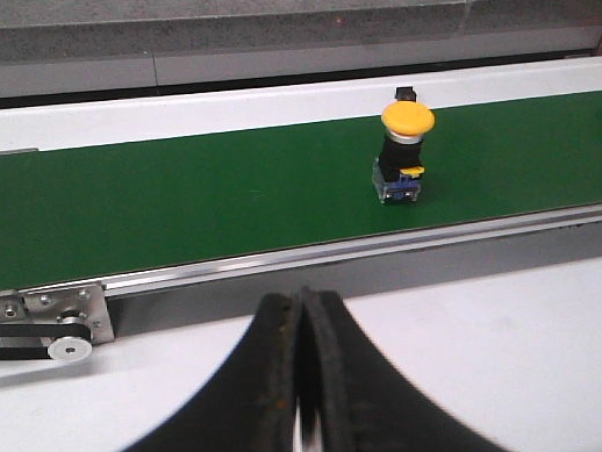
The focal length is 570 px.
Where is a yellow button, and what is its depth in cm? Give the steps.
Pixel: (406, 117)
Opposite edges: (382, 118), (434, 118)
Size in pixels = 434 − 382 = 52 px
Real size ≈ 3.6 cm
Depth = focal length × real size ÷ size in pixels = 570 × 3.6 ÷ 52 = 39.5 cm
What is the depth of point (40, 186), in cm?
45.2
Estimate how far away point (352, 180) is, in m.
0.468
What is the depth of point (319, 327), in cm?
10.2
